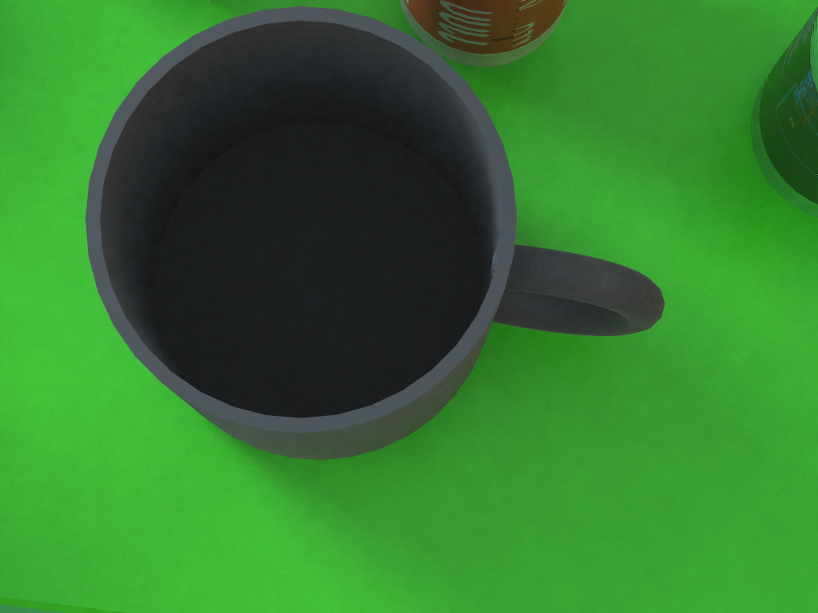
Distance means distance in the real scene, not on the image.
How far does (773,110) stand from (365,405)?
12.4 centimetres

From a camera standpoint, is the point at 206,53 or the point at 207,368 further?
the point at 207,368

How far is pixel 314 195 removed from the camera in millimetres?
592

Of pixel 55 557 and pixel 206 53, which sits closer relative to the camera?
pixel 206 53

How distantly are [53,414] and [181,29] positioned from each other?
0.340 ft

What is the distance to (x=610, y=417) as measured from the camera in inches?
23.23

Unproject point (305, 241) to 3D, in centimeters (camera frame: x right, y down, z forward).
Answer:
(-2.6, -1.6, 59.1)

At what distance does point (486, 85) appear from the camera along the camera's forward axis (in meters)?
0.599

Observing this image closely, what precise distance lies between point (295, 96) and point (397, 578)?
0.123 m

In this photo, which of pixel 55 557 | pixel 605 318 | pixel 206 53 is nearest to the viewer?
pixel 206 53

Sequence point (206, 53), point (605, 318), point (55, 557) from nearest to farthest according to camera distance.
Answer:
point (206, 53)
point (605, 318)
point (55, 557)

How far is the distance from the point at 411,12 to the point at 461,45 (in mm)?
16

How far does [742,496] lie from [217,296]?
0.462 ft

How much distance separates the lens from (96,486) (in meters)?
0.587

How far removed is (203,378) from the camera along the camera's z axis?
1.924ft

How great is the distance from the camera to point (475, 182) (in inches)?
21.13

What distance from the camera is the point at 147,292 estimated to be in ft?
1.858

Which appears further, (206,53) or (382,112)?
(382,112)

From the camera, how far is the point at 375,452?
589 mm

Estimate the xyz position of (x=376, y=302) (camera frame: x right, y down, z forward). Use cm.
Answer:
(-0.8, -0.1, 58.9)

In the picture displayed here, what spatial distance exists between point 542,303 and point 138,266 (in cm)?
9.6

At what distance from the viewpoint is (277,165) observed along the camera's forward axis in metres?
0.593

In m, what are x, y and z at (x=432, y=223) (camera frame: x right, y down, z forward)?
(0.006, -0.021, 0.591)
